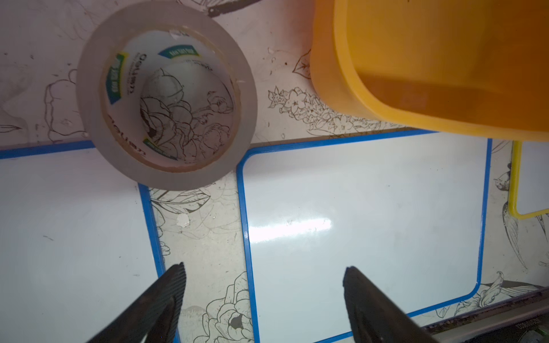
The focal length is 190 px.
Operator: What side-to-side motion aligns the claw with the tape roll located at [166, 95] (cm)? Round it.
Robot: Left 8 cm
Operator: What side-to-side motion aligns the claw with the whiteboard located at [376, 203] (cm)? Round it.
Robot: Right 12 cm
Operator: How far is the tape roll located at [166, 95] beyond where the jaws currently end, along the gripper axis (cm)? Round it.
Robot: 10 cm
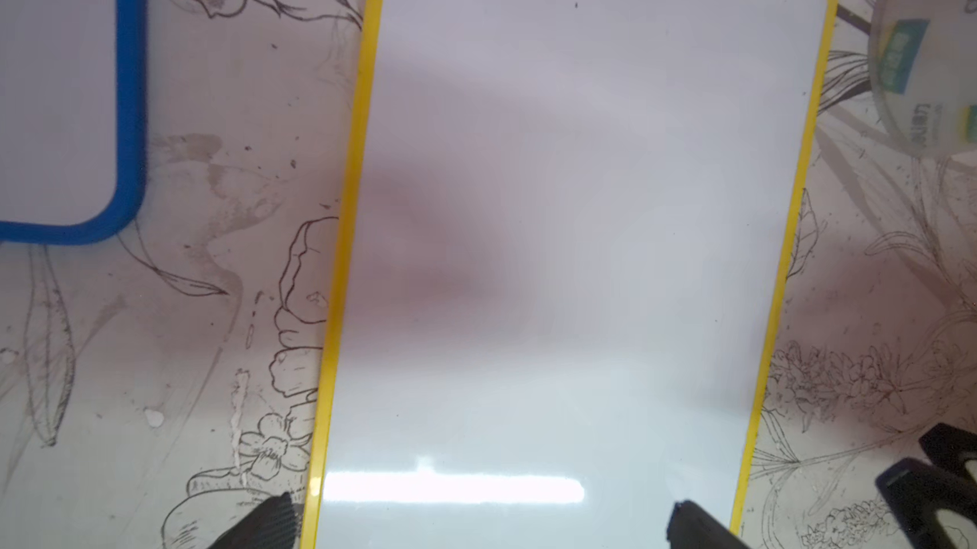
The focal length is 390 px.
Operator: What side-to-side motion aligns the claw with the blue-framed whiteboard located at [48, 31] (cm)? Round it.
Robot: Left 13 cm
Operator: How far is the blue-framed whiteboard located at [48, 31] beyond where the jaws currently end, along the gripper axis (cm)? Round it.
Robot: 8 cm
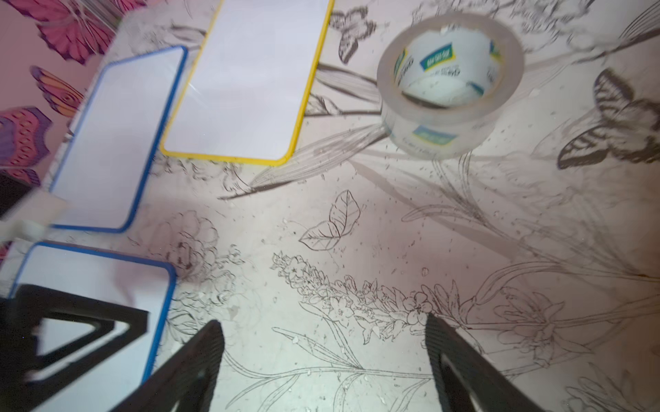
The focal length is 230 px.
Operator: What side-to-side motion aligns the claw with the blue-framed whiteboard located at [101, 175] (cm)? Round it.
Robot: Left 35 cm
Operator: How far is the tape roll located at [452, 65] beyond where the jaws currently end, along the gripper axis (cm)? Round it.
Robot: 19 cm
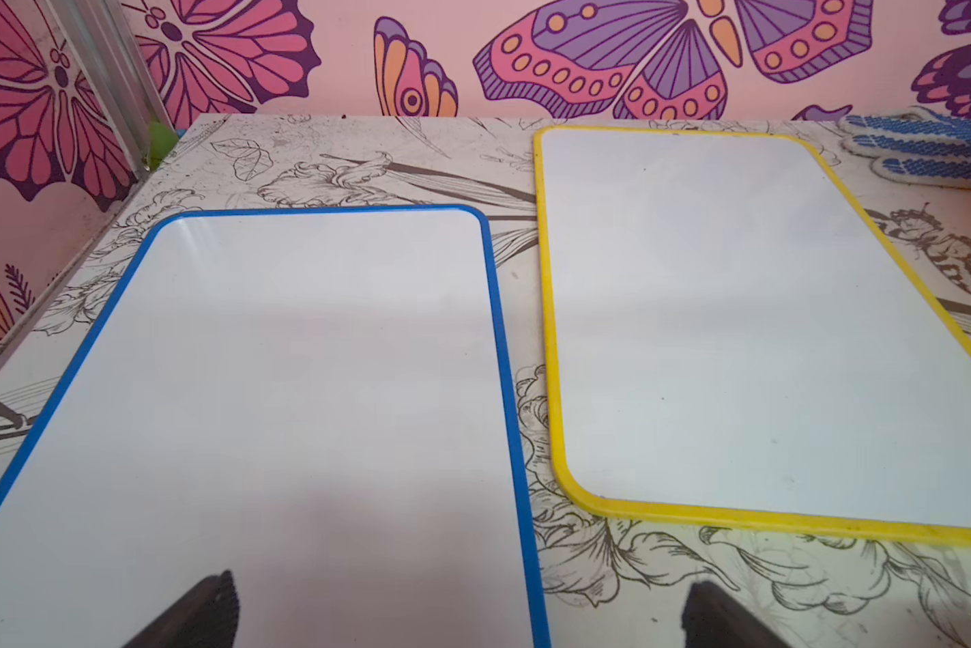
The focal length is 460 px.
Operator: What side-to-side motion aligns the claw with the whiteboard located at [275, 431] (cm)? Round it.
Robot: Left 8 cm
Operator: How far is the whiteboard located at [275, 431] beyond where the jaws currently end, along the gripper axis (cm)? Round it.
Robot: 10 cm
